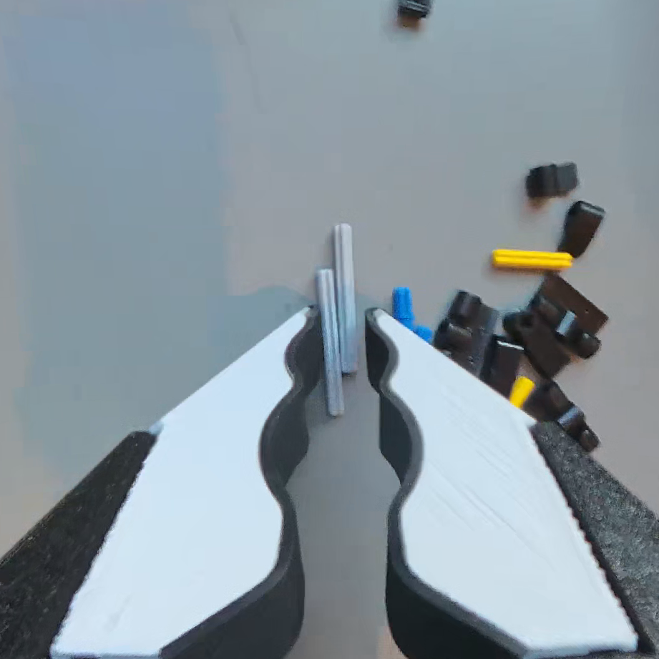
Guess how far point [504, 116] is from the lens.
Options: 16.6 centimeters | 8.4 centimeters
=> 16.6 centimeters
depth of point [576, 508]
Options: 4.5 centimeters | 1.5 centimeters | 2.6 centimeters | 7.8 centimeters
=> 7.8 centimeters
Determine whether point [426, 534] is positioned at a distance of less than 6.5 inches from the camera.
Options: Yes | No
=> Yes
